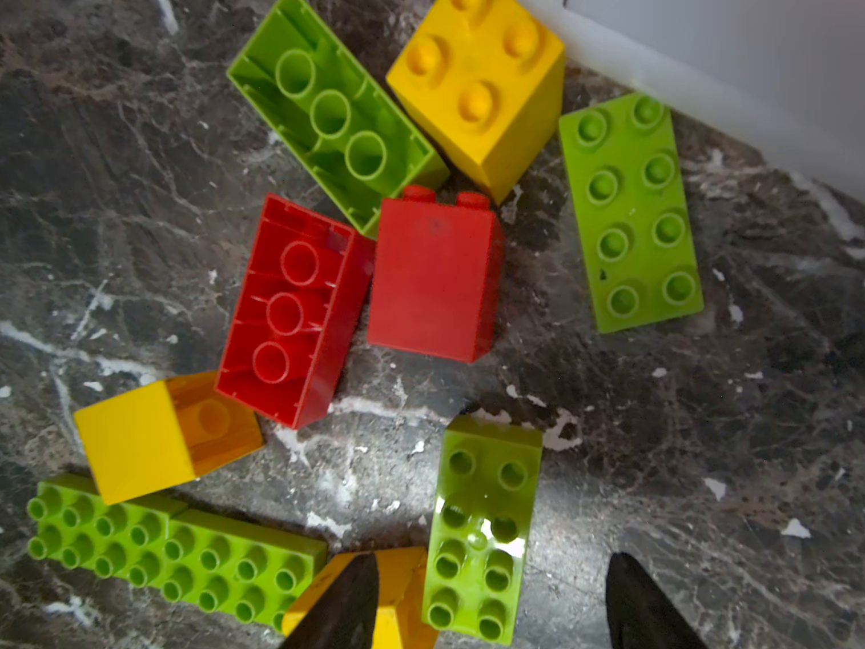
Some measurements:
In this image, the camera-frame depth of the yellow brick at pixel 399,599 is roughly twelve centimetres.
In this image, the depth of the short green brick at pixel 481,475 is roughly twelve centimetres.
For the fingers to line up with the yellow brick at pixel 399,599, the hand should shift three centimetres left.
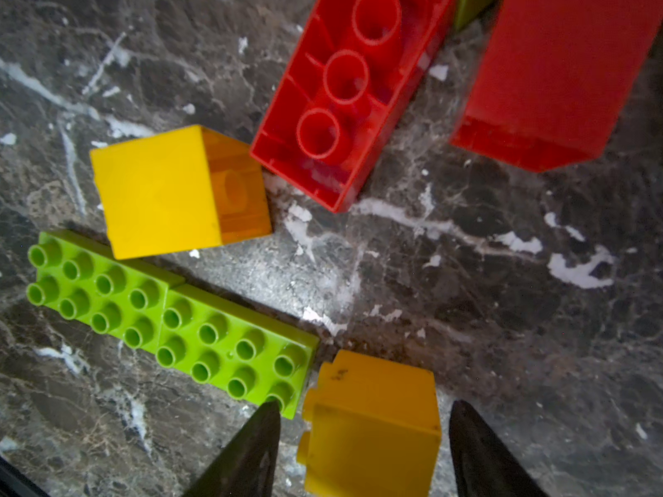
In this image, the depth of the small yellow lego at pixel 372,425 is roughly eight centimetres.
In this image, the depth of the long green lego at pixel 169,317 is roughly eleven centimetres.
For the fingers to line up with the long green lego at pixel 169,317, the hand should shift eight centimetres left.
